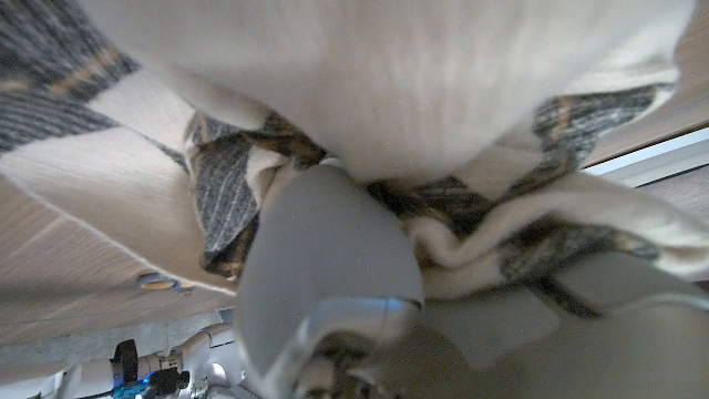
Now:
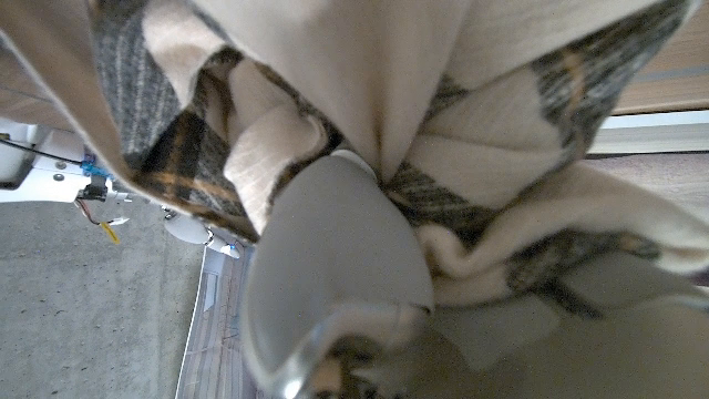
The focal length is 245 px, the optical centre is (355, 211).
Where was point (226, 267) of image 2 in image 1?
out of view
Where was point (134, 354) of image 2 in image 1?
out of view
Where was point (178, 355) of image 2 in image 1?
out of view
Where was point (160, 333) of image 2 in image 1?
out of view
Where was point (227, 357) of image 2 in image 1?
out of view
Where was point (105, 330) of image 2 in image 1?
out of view
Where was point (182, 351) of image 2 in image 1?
out of view
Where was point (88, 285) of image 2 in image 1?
out of view
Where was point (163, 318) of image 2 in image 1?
out of view
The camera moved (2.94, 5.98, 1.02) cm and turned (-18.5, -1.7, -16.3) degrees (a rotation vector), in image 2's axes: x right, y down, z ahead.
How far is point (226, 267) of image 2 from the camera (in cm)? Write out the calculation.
In image 1: out of view, so can't triangulate
Depth by eye ≈ 88.3 cm
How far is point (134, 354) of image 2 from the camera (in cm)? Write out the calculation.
In image 1: out of view, so can't triangulate
Depth by eye ≈ 75.8 cm
